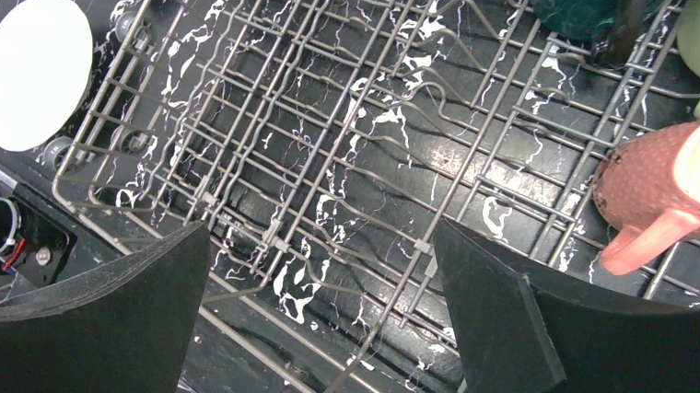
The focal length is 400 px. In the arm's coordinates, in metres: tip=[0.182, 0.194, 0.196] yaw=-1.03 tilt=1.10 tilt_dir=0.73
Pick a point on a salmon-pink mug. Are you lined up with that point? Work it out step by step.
Salmon-pink mug: at (656, 190)
Spot straight below the gripper: (404, 241)
Gap right in the image ≈ 0.143 m
Gap up in the image ≈ 0.020 m
Image right, in the arm's axes = (cos(yaw), sin(yaw)) = (cos(-1.03), sin(-1.03)) = (0.515, -0.857)
Image up, in the arm's axes = (-sin(yaw), cos(yaw)) = (0.857, 0.515)
Move = gap right × image right + gap up × image up = 0.143 × (0.515, -0.857) + 0.020 × (0.857, 0.515) = (0.091, -0.112) m
New position = tip + move = (0.182, 0.194) + (0.091, -0.112) = (0.273, 0.082) m
Length of the move = √(0.091² + (-0.112)²) = 0.144 m
Lined up (within 0.02 m)? 0.144 ≥ 0.02, so no
